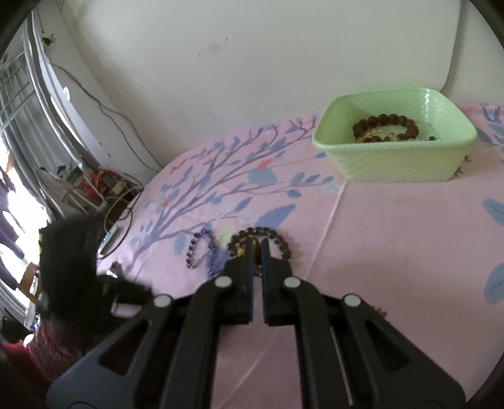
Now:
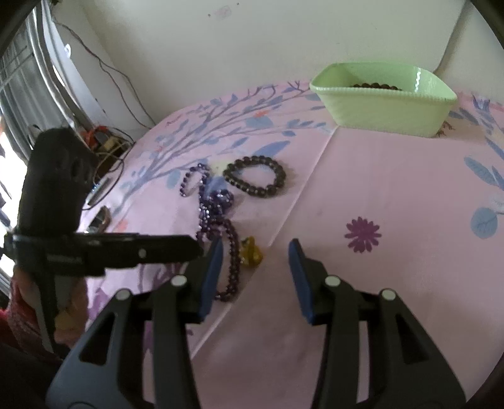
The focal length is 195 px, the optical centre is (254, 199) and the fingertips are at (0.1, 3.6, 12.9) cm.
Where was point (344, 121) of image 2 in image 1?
[353, 176]
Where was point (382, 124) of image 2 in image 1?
[395, 175]
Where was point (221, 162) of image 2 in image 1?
[225, 230]
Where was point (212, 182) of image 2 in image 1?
[217, 254]
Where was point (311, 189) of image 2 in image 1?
[318, 271]
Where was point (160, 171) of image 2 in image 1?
[167, 231]
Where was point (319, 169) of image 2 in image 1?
[327, 245]
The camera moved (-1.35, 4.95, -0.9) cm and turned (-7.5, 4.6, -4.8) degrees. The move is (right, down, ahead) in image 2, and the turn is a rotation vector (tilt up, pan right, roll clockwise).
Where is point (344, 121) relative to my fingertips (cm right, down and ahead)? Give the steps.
Same point in image 1: (353, 176)
Lens distortion: too large to triangulate
Depth ~ 19.0 cm
Right of the camera ~ 10.1 cm
Down from the camera ~ -8.8 cm
Offset = (right, down, depth) - fingertips = (10.1, -8.8, 19.0) - (0.1, 3.6, 12.9) = (10.0, -12.4, 6.1) cm
Would closing now pinch that exact spot? no
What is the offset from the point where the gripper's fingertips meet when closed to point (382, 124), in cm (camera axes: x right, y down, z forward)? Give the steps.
Same point in image 1: (395, 175)
Lens distortion: too large to triangulate
Depth ~ 16.2 cm
Right of the camera ~ 13.6 cm
Down from the camera ~ -8.0 cm
Offset = (right, down, depth) - fingertips = (13.6, -8.0, 16.2) - (0.1, 3.6, 12.9) = (13.5, -11.6, 3.3) cm
Would closing now pinch that exact spot? no
